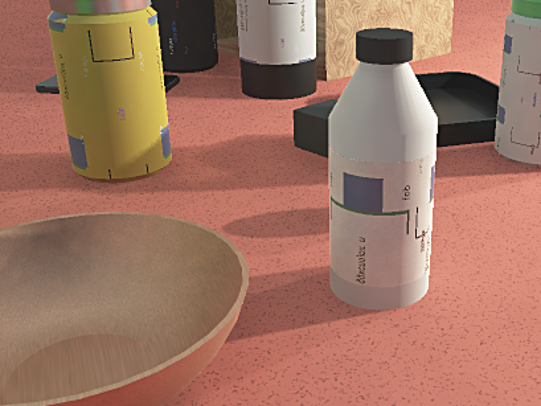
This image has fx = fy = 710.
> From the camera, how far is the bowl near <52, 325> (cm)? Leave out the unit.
39.4
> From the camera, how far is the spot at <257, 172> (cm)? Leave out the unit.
60.4
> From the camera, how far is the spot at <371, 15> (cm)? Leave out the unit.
88.4
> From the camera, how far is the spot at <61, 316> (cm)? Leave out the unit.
39.8
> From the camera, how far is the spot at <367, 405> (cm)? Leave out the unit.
32.9
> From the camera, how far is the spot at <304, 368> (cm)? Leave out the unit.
35.7
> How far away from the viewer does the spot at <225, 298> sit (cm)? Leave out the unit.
35.9
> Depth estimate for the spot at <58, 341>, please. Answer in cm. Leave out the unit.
38.5
